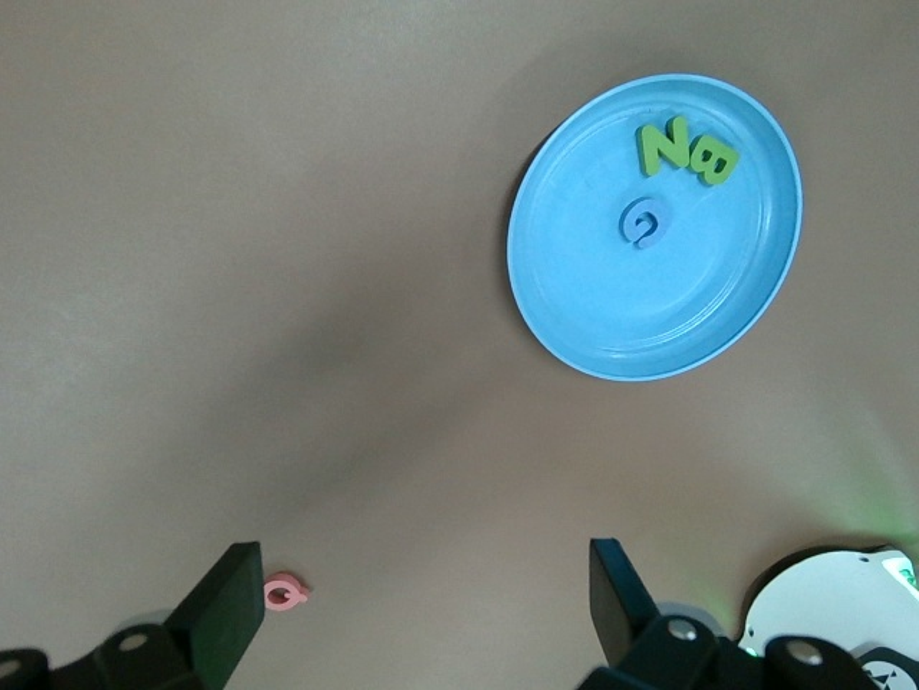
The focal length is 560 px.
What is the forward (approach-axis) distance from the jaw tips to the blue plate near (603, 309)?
Roughly 23.3 centimeters.
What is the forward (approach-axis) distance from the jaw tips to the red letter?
Roughly 27.5 centimeters.
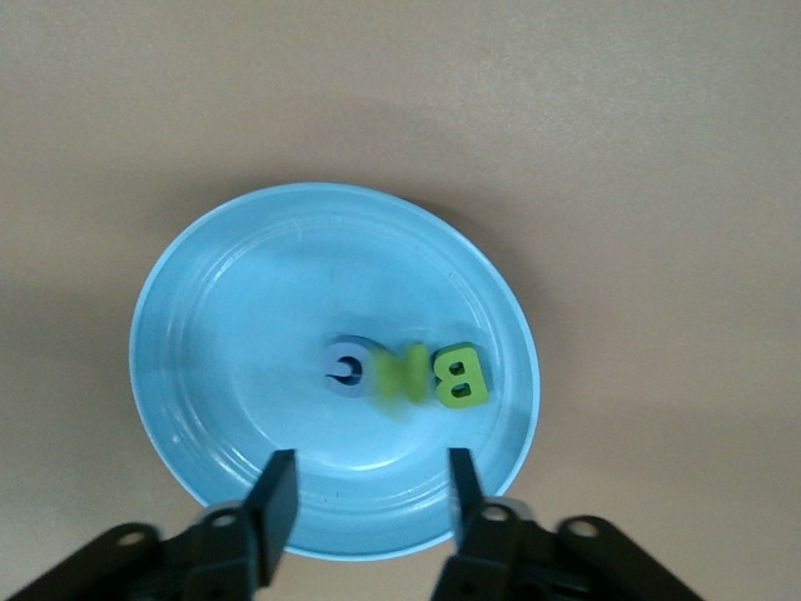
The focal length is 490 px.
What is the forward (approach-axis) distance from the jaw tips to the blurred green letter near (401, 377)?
Roughly 8.3 centimeters.
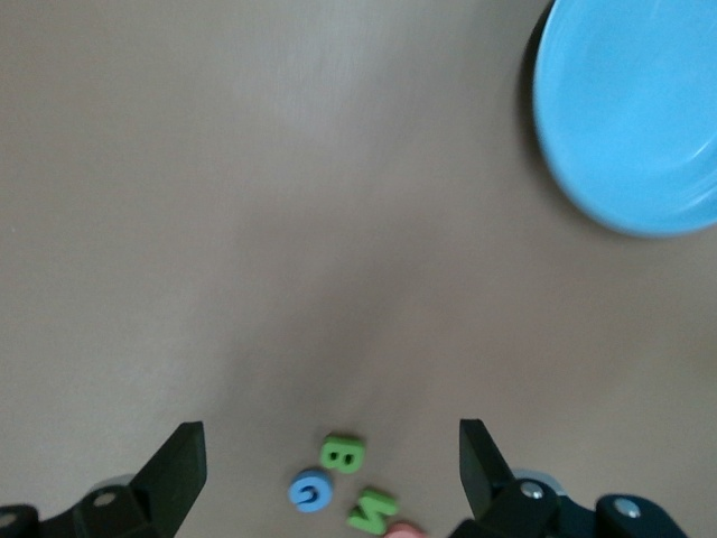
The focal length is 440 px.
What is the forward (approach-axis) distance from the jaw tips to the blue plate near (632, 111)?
Roughly 14.2 centimeters.
